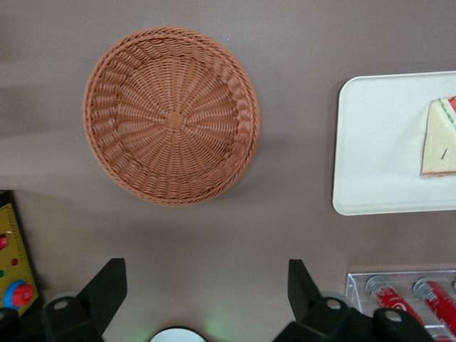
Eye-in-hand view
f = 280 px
### From where this photo was taken, how far away is the round reddish-brown wicker basket at (171, 115) in centimeters? No need to be exact.
49 cm.

### From the wrist camera, does the round reddish-brown wicker basket at (171, 115) show up left or right of the gripper?
Left.

### Which direction, up or down in its own view, must the hand go to point right at the round reddish-brown wicker basket at (171, 115)?
Up.

